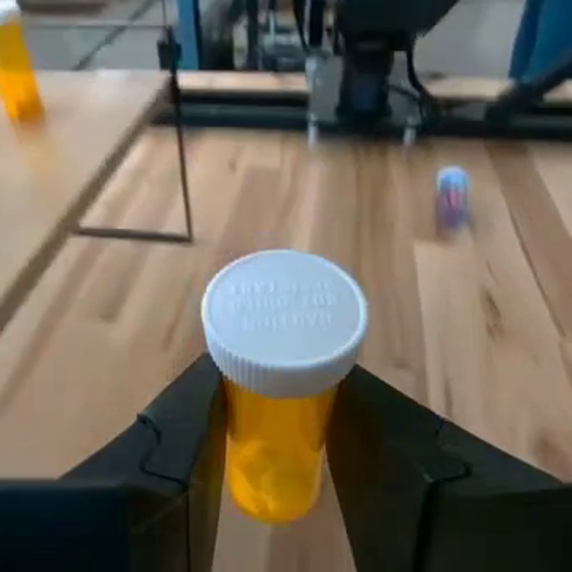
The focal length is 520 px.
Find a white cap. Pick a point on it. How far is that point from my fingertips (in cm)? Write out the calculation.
Where the fingertips would meet: at (283, 380), depth ≈ 11.0 cm
White cap: at (283, 307), depth ≈ 8.1 cm
Ahead = object depth − fingertip depth = 8.1 − 11.0 = -2.9 cm
Right of the fingertips ≈ -0.2 cm
Down from the fingertips ≈ -1.6 cm
Distance = √(ahead² + right² + down²) = √((-2.9)² + (-0.2)² + (-1.6)²) = 3.3 cm
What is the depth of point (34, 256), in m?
0.215
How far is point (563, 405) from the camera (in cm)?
31.6
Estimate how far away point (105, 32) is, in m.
3.465
